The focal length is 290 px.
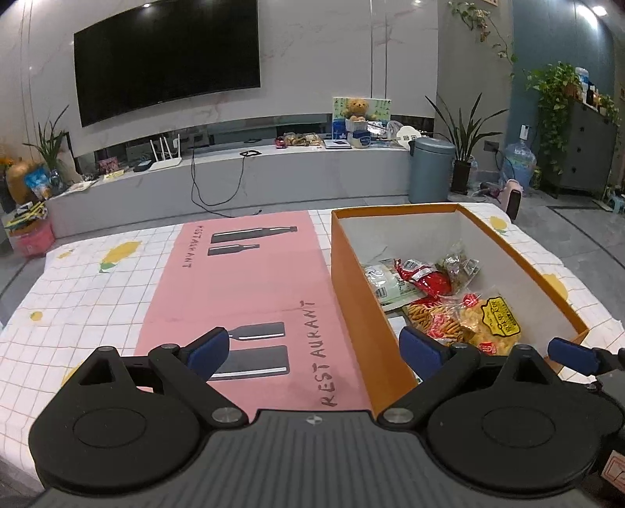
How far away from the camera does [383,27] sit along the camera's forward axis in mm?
1324

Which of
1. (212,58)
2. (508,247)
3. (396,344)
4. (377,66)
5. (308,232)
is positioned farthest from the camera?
(377,66)

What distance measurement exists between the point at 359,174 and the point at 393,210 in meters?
1.287

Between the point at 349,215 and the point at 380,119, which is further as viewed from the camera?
the point at 380,119

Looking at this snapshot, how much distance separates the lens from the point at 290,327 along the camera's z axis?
0.367 metres

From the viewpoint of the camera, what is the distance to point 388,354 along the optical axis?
0.217 metres

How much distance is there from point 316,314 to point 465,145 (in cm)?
180.8

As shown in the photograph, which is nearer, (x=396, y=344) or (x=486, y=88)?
(x=396, y=344)

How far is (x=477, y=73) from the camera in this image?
1.516 metres

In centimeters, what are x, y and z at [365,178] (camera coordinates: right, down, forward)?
(29.9, -47.6, 162.4)

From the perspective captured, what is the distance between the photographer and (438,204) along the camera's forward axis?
1.334 feet

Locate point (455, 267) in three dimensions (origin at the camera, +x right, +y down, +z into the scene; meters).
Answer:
(0.202, 0.009, 0.382)

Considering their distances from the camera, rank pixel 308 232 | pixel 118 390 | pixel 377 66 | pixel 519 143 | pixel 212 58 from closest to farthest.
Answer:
pixel 118 390 → pixel 308 232 → pixel 212 58 → pixel 377 66 → pixel 519 143

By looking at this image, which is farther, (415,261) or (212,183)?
(212,183)

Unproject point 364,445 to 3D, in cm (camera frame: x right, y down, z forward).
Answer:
(1.1, 3.9, 5.2)

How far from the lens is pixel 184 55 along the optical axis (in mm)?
1197

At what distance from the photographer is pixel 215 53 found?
4.033 ft

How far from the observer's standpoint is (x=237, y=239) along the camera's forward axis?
0.549m

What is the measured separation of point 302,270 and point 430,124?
5.837ft

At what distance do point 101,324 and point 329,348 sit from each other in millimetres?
349

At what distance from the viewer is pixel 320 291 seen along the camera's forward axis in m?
0.421

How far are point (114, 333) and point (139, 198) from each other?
1401mm

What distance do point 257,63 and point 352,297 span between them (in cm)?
152.7
